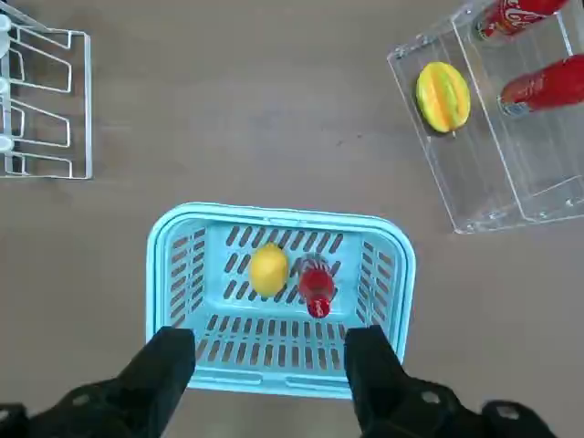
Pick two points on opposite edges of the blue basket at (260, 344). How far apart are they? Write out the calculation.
Real span ≈ 31.9 cm
Opposite edges: (146, 291), (409, 311)
Span in the image = sqrt((409 - 146)^2 + (311 - 291)^2) = 264 px
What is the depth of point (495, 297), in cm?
61.3
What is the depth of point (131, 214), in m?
0.59
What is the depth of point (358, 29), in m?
0.55
